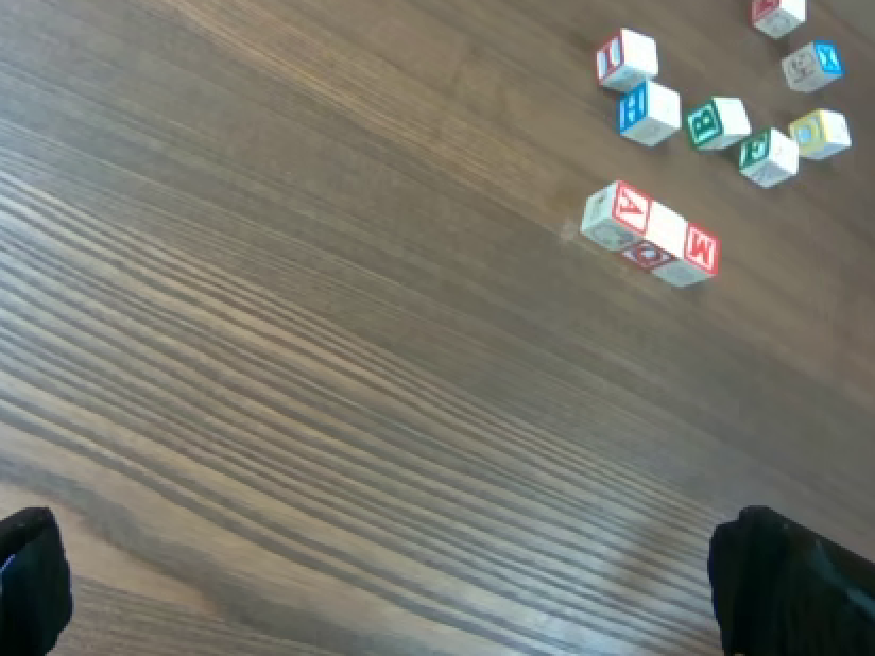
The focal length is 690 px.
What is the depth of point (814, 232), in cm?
55.0
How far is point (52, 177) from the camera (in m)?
0.323
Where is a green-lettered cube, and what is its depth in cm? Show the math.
Location: (718, 119)
Opposite edges: (709, 99), (725, 148)
Size in pixels = √((725 − 709)² + (148 − 99)²) = 52 px
Physical size ≈ 3.7 cm
Depth = focal length × physical size ÷ size in pixels = 690 × 3.7 ÷ 52 = 49.1 cm
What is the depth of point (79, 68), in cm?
34.2
